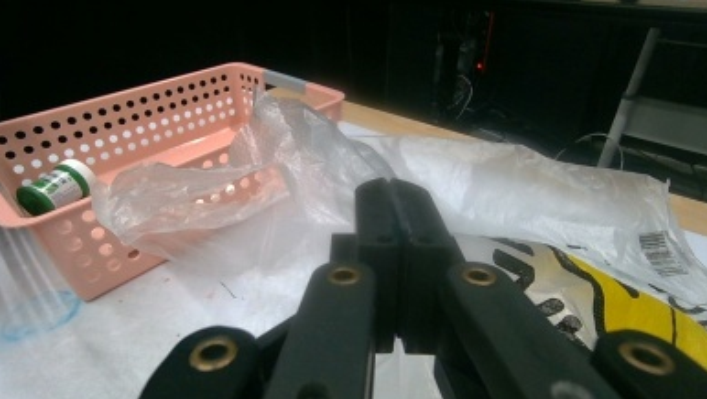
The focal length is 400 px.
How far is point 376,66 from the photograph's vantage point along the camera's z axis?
1699mm

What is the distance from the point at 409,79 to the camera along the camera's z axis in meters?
1.737

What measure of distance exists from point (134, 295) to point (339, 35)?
1454 mm

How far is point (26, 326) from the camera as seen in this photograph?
0.911 ft

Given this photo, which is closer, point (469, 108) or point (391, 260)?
point (391, 260)

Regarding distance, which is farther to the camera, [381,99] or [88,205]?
[381,99]

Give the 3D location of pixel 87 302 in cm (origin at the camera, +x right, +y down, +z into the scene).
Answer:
(-19.8, 7.7, 29.4)

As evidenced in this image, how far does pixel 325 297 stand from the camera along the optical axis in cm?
6.6

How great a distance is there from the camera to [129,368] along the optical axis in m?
0.247

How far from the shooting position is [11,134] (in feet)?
1.259

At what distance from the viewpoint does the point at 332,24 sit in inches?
60.06

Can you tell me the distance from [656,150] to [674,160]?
0.231ft

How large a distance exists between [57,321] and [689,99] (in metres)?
1.765

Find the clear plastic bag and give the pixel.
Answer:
(519, 193)

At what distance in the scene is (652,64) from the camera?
4.461ft

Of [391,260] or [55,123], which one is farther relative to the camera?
[55,123]

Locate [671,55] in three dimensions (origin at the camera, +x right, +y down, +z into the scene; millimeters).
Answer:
(1063, -481, 1314)

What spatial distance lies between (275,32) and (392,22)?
49.8 cm
